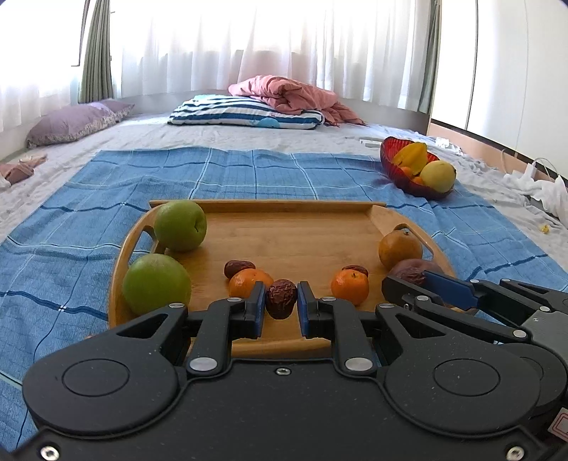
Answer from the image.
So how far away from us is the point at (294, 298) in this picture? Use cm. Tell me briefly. Roughly 14.4cm from the viewpoint.
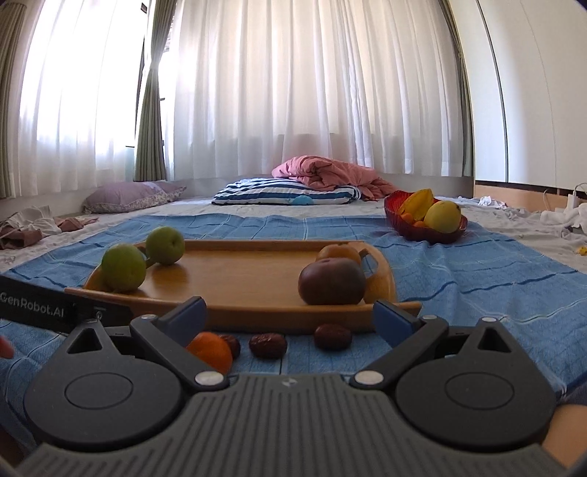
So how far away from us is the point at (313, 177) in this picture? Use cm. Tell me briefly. Roughly 128.4cm from the viewpoint.
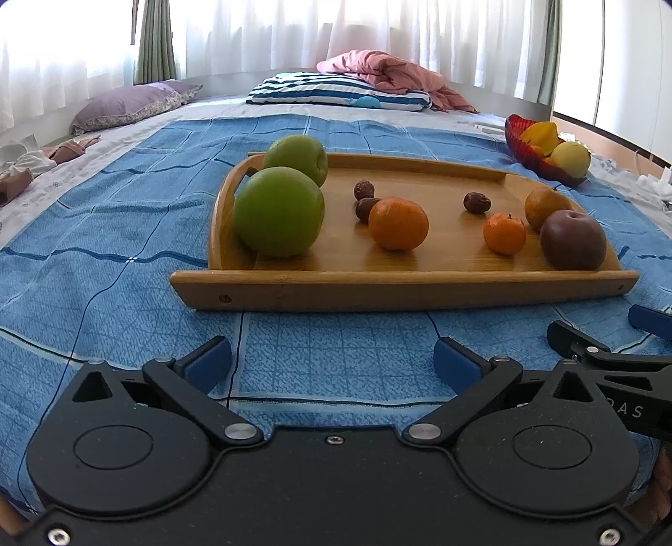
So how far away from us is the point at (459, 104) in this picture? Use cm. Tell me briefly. Roughly 134.8cm from the viewpoint.
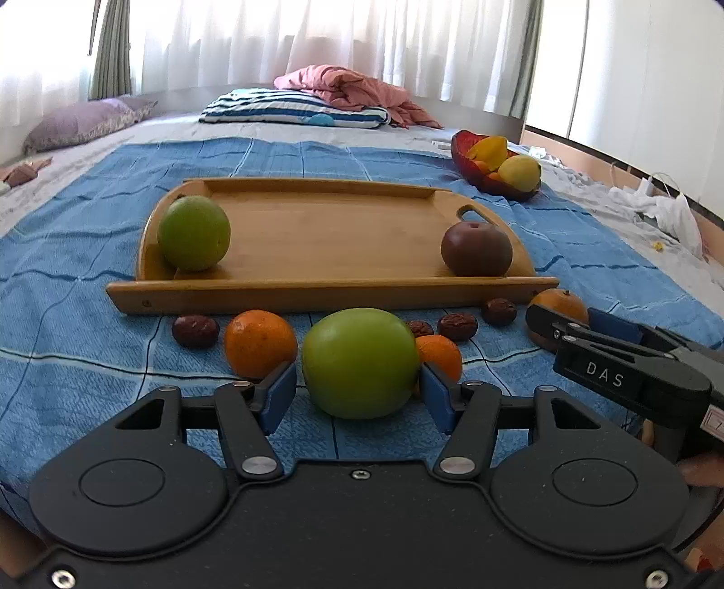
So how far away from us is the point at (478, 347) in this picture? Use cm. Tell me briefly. Roughly 22.7cm from the viewpoint.
